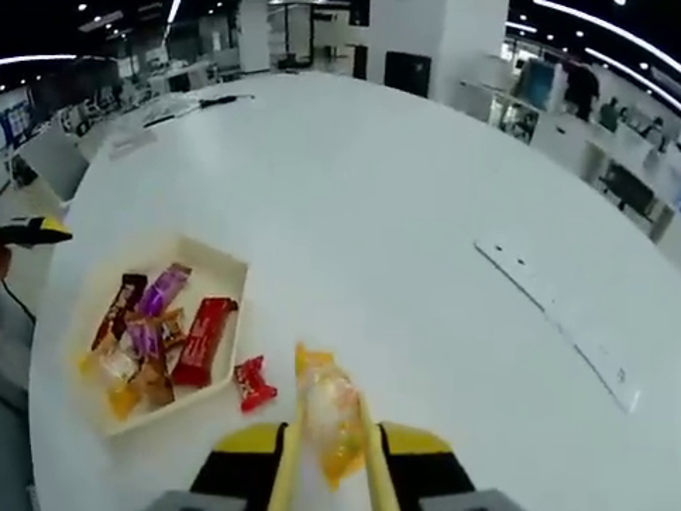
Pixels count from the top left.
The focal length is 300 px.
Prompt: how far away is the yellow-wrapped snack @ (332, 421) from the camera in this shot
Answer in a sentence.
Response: It's 12.5 centimetres away.

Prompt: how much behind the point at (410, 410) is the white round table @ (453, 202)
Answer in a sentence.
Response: It's 22.8 centimetres farther away.

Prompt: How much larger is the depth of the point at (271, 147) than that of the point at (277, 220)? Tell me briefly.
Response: by 18.9 centimetres

